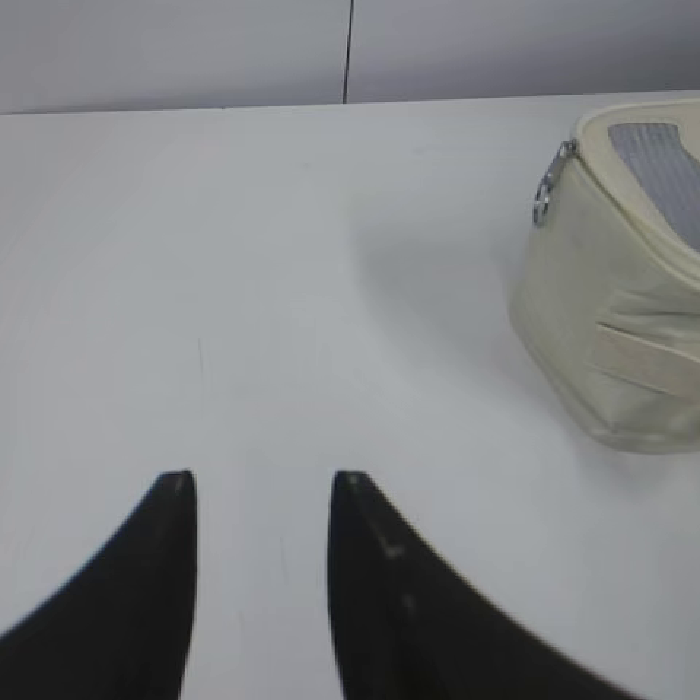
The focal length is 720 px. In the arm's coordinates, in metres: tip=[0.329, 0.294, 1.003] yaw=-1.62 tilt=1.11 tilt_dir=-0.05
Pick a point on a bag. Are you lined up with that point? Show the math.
Bag: at (624, 292)
Where the gripper would land, going straight down: below the image
Error right in the image ≈ 0.178 m
Error up in the image ≈ 0.194 m
Image right, in the arm's axes = (cos(yaw), sin(yaw)) = (cos(-1.62), sin(-1.62)) = (-0.049, -0.999)
Image up, in the arm's axes = (-sin(yaw), cos(yaw)) = (0.999, -0.049)
Move = error right × image right + error up × image up = 0.178 × (-0.049, -0.999) + 0.194 × (0.999, -0.049) = (0.185, -0.187) m
Goal = tip + move = (0.329, 0.294) + (0.185, -0.187) = (0.514, 0.107) m
Distance to move = √(0.185² + (-0.187)²) = 0.263 m
Lined up (within 0.02 m)? 0.263 ≥ 0.02, so no
